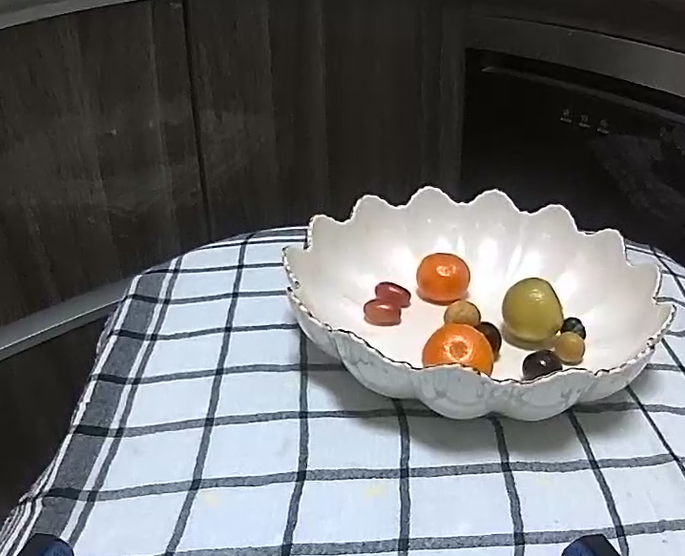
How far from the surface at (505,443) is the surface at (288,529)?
0.146 m

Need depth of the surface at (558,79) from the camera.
0.694 m

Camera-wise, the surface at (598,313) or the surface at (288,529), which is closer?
the surface at (288,529)

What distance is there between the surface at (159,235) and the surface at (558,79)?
0.530 m

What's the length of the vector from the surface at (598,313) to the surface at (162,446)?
0.347 m

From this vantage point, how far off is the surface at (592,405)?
0.375 m

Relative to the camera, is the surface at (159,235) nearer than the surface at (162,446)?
no

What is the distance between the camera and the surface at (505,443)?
0.345 m

